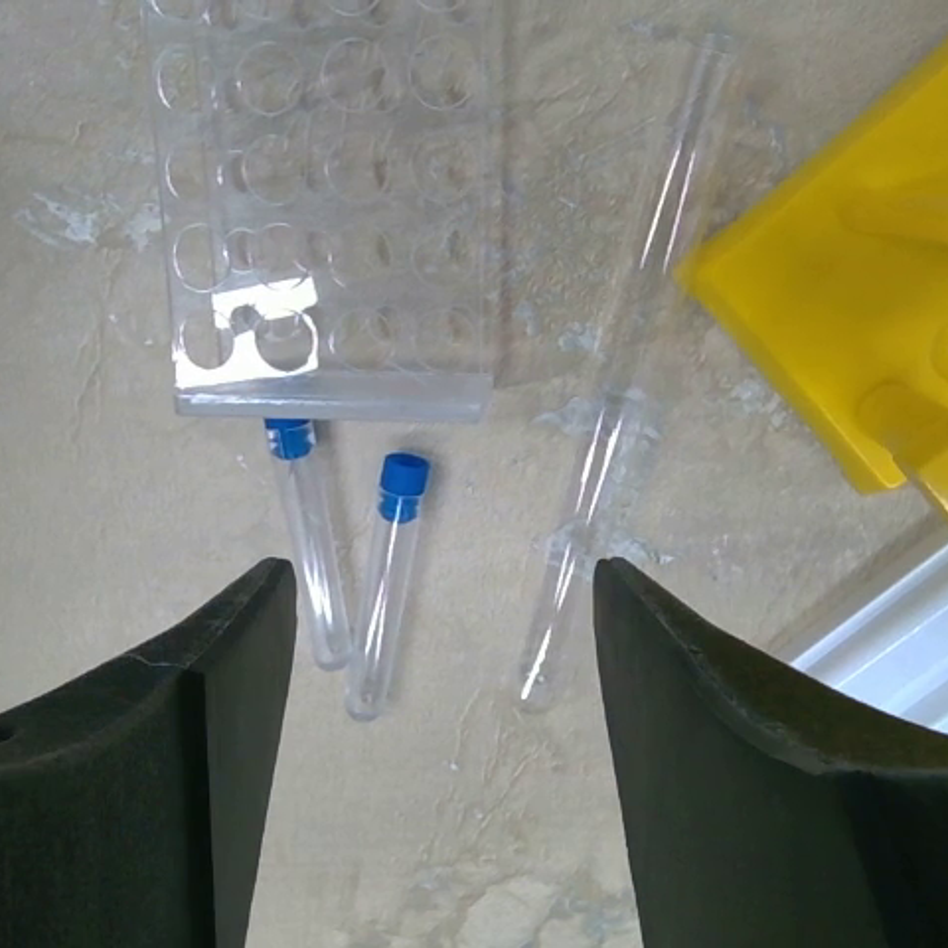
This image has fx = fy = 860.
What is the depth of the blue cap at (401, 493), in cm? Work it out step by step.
True size ≈ 1.9 cm
Edge pixels: (396, 522), (409, 454)
Size in pixels = √((409 − 396)² + (522 − 454)²) = 69 px
Depth = focal length × true size ÷ size in pixels = 860 × 1.9 ÷ 69 = 23.7 cm
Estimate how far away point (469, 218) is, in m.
0.219
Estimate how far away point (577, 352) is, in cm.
22.6
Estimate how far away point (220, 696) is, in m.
0.100
